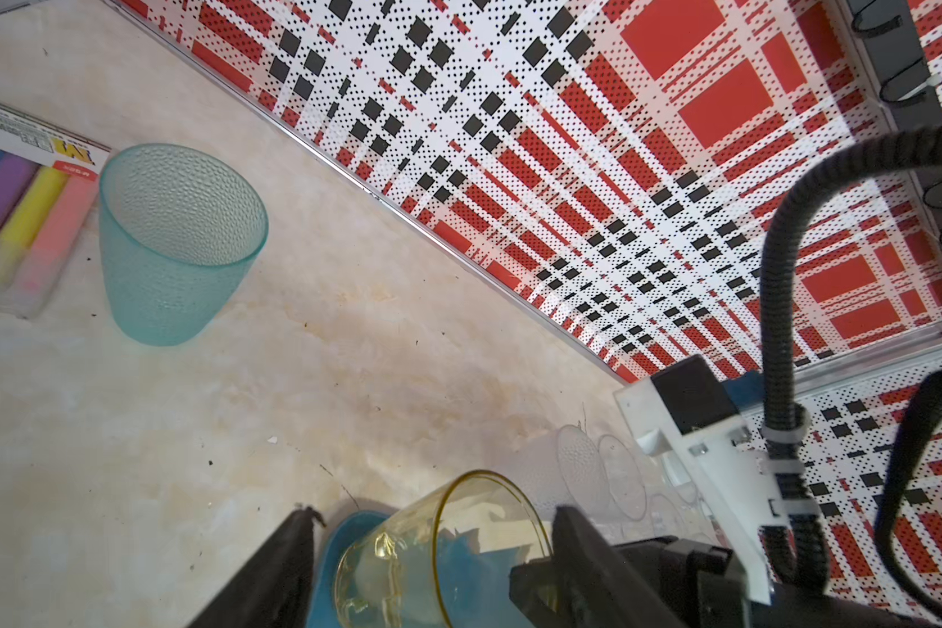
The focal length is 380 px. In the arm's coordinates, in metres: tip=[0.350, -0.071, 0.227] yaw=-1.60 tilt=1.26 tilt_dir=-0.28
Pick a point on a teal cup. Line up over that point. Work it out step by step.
Teal cup: pixel (177, 279)
Spot straight below the gripper: (209, 602)
Gap right in the picture ≈ -0.084 m
Gap up in the picture ≈ 0.118 m
Picture right, in the arm's axes = (cos(yaw), sin(yaw)) = (cos(-1.60), sin(-1.60)) = (-0.029, -1.000)
Picture up, in the arm's axes = (-sin(yaw), cos(yaw)) = (1.000, -0.029)
Move = gap right × picture right + gap up × picture up = -0.084 × (-0.029, -1.000) + 0.118 × (1.000, -0.029) = (0.120, 0.081) m
New position = tip + move = (0.350, -0.071) + (0.120, 0.081) = (0.470, 0.010) m
Distance to move = √(0.120² + 0.081²) = 0.145 m
Lined up before moving (within 0.02 m)? 0.145 ≥ 0.02, so no
